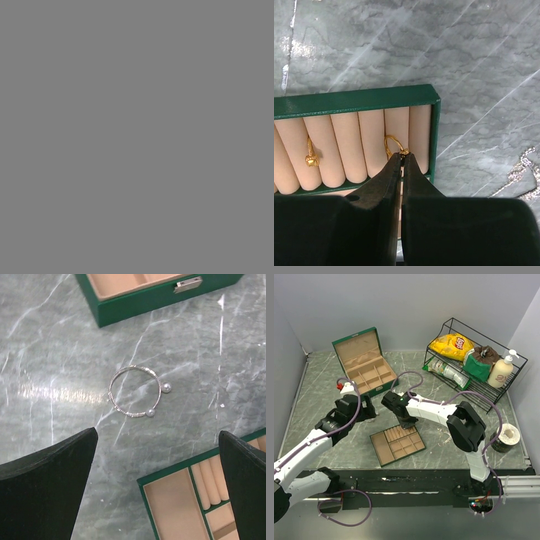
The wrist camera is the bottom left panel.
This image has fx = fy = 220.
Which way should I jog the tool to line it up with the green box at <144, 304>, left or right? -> left
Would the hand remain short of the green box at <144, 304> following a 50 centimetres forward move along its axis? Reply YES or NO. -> NO
